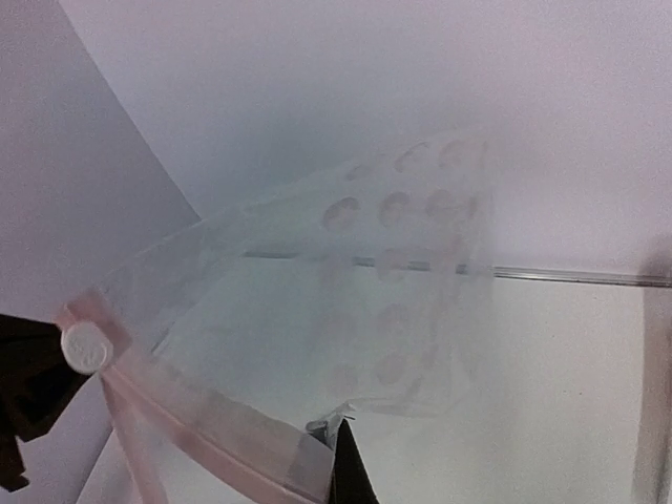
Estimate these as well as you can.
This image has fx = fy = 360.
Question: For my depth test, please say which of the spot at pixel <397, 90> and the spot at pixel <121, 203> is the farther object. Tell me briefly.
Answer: The spot at pixel <121, 203> is the more distant one.

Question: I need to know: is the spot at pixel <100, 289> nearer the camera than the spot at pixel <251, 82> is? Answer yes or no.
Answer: no

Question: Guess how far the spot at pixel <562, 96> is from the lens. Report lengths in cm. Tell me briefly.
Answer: Roughly 30.5 cm from the viewpoint.

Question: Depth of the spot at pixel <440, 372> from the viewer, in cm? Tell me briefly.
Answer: The spot at pixel <440, 372> sits about 46.1 cm away.

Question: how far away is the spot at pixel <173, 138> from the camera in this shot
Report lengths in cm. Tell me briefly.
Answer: About 58.4 cm.

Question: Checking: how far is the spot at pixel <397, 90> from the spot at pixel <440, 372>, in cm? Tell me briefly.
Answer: Somewhere around 36.6 cm.

